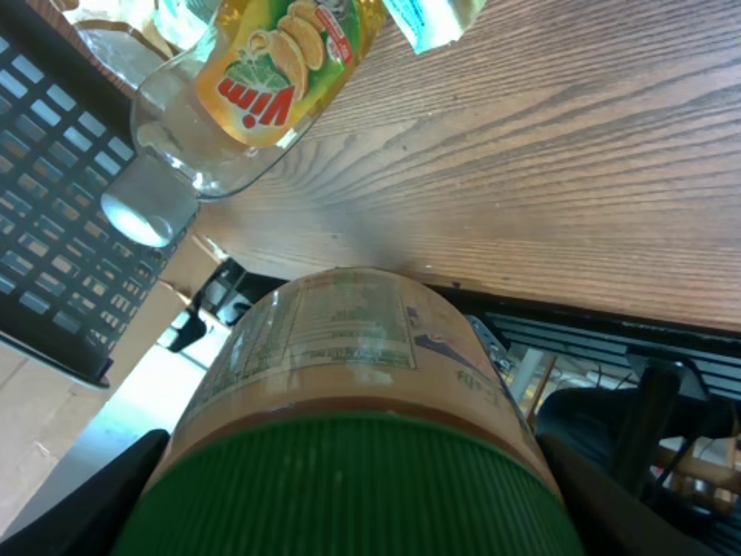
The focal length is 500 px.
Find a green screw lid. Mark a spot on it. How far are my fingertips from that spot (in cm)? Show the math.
Where the fingertips would meet: pixel (365, 459), depth ≈ 9.5 cm
Green screw lid: pixel (337, 484), depth ≈ 5.7 cm
Forward = object depth - fingertip depth = 5.7 - 9.5 = -3.8 cm
Right of the fingertips ≈ -0.3 cm
Down from the fingertips ≈ -1.1 cm
Straight-line distance = √(forward² + right² + down²) = √((-3.8)² + (-0.3)² + (-1.1)²) = 4.0 cm
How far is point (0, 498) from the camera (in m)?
0.831
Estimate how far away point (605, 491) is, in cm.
7.0
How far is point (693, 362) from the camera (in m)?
0.337
